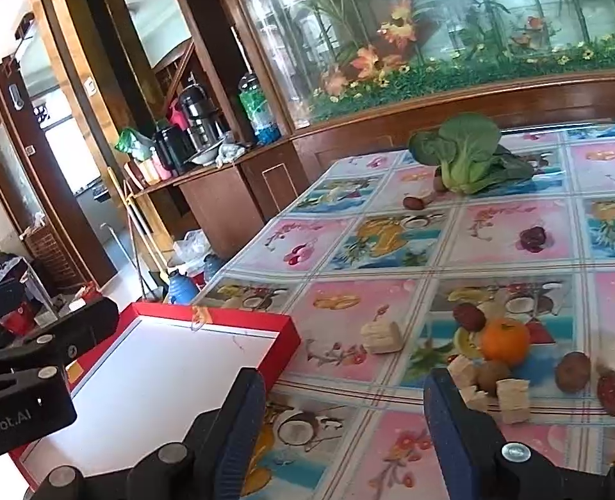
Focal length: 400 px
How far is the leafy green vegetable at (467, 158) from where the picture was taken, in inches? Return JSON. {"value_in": 16.9}
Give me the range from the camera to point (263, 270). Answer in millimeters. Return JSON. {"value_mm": 476}
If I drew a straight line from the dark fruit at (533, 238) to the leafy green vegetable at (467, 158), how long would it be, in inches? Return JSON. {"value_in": 6.2}
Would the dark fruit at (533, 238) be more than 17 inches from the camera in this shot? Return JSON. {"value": false}
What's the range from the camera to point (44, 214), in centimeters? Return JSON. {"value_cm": 308.5}
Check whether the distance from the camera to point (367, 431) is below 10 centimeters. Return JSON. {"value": false}
